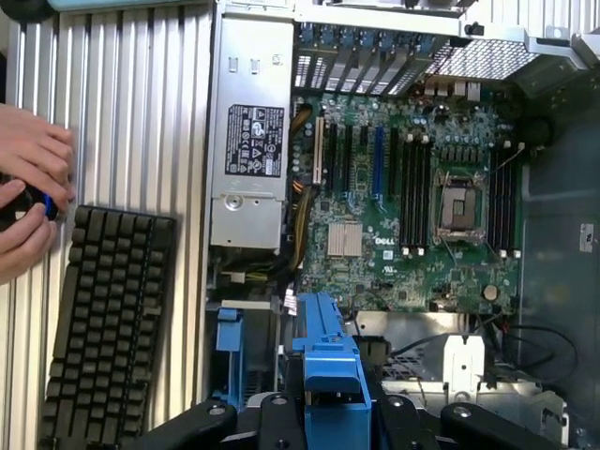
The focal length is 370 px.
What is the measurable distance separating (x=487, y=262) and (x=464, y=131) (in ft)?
0.598

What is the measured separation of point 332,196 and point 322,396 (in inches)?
15.65

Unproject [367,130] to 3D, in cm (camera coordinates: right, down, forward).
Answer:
(9.2, -13.2, 49.3)

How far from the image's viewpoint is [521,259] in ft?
1.653

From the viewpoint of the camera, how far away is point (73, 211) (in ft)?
1.595

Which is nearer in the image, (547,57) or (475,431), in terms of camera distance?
(475,431)

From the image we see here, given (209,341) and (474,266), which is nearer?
(209,341)

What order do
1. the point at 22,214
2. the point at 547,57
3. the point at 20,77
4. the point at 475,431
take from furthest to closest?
the point at 20,77
the point at 22,214
the point at 547,57
the point at 475,431

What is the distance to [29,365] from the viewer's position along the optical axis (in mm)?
482

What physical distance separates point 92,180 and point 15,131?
0.322ft

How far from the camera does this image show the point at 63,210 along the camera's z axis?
476 mm

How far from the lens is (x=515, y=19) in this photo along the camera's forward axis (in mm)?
530

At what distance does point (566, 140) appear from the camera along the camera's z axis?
0.437 metres

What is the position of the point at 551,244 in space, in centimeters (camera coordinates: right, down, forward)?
(31.4, 1.9, 45.5)

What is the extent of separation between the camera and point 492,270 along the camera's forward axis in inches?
19.92

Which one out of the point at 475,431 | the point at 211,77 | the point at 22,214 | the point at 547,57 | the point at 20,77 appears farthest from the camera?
the point at 20,77

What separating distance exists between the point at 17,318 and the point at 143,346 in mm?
182

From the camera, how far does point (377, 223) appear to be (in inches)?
19.42

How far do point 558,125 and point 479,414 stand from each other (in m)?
0.485

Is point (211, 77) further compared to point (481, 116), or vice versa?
point (481, 116)

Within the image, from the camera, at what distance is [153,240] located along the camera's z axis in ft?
1.534

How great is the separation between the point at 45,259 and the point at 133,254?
13.7cm

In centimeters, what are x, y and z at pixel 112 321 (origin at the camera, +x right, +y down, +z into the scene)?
(-23.3, 11.4, 45.6)
